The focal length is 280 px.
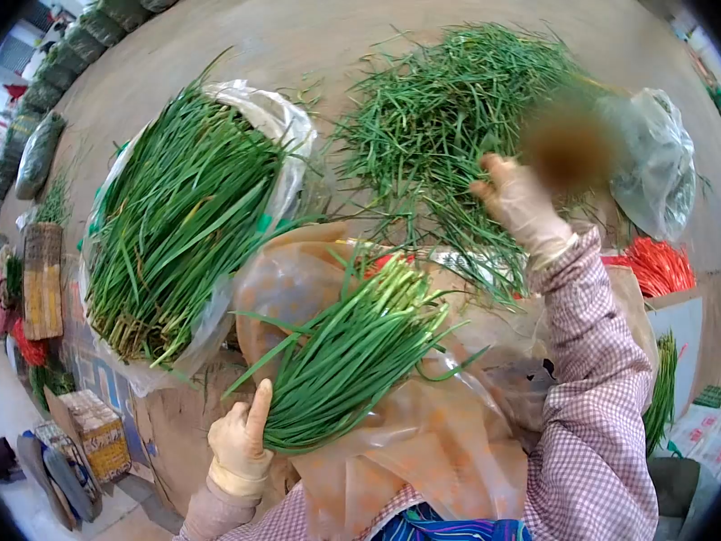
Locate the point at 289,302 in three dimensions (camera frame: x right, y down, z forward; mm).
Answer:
(-72, 33, 272)

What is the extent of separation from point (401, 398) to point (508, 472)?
5.73 inches

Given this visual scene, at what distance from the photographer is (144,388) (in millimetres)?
336

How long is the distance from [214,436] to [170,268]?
0.23 m

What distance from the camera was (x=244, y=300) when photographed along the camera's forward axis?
0.888ft

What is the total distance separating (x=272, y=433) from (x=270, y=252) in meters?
0.21

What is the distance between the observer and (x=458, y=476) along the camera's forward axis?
0.583 ft

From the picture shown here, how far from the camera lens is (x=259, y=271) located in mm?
279

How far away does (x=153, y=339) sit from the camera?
0.35 meters

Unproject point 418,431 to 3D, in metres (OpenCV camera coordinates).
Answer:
(0.061, 0.168, 0.250)

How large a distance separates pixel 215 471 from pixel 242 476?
53 millimetres

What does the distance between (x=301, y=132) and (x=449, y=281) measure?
45.8 cm

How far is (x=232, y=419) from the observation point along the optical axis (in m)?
0.26

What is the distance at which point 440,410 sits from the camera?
228mm

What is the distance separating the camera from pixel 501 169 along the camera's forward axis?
0.28m

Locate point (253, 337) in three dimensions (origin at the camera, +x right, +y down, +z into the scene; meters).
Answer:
(-0.113, 0.071, 0.272)

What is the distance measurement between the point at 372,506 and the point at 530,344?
0.41 m

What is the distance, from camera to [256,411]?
25.4 cm
